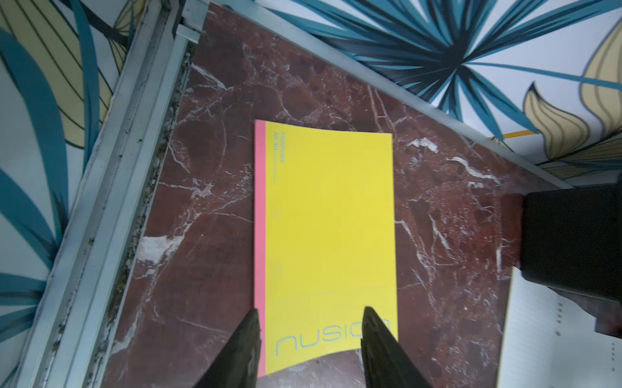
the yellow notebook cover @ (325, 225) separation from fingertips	5.1 in
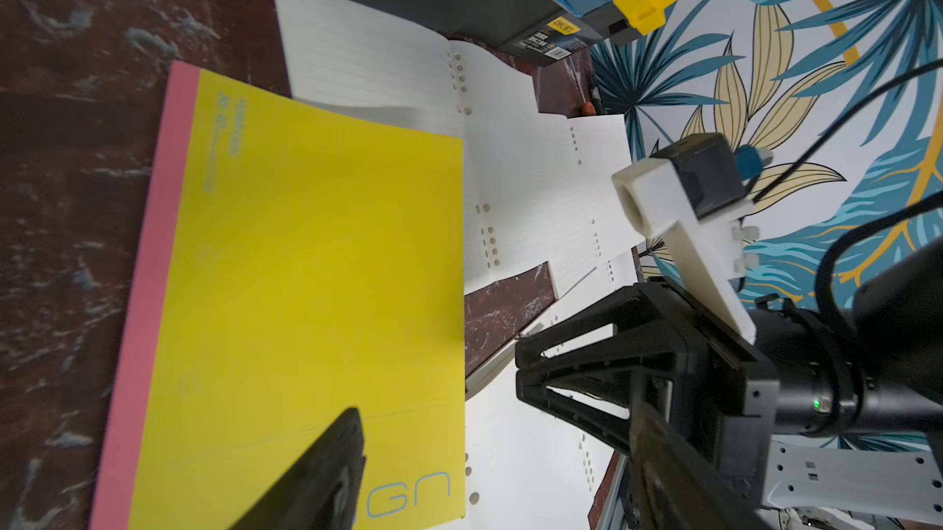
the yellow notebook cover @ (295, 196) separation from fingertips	5.9 in
